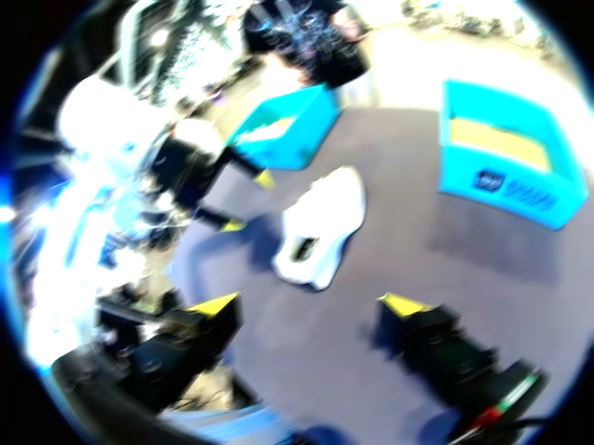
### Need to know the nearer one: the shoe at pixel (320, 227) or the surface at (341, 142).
The shoe at pixel (320, 227) is closer.

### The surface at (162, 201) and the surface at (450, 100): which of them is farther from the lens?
Probably the surface at (162, 201).

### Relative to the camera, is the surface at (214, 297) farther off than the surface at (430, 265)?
yes

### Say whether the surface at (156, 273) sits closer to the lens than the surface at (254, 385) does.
no

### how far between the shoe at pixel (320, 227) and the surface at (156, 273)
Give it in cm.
399.1 cm or so.

